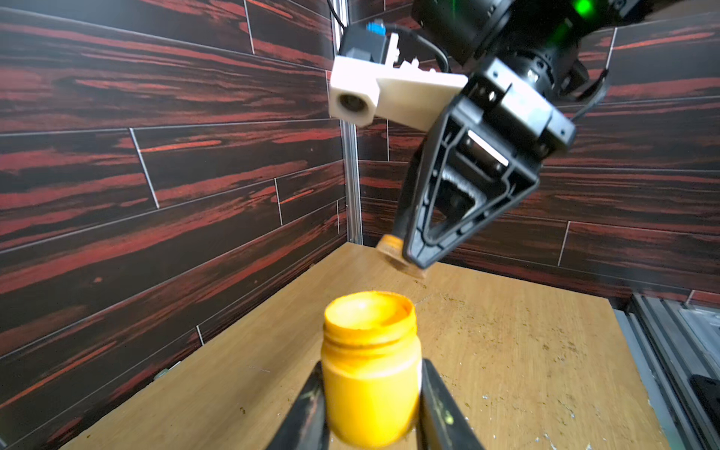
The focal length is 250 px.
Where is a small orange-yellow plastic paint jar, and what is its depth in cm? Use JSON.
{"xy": [371, 357], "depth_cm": 6.8}
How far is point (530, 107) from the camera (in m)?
0.134
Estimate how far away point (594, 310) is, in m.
0.517
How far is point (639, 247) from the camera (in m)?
0.518
